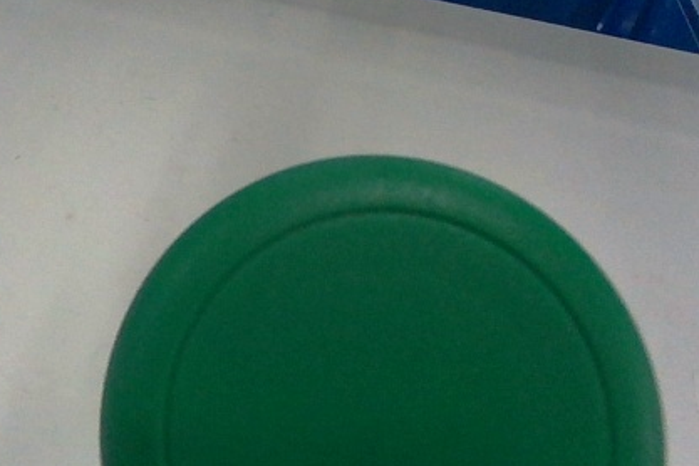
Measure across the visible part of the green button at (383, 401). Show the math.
Real span ≈ 5.8 cm
Opposite edges: (103, 401), (659, 401)
Span in the image = 659 - 103 = 556 px
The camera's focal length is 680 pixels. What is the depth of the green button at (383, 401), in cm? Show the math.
Depth = focal length · real span / span in the image = 680 · 5.8 / 556 = 7.1 cm
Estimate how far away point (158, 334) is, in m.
0.07
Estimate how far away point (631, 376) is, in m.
0.07
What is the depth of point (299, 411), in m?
0.07
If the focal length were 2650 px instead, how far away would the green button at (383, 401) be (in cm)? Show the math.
Depth = focal length · real span / span in the image = 2650 · 5.8 / 556 = 27.6 cm
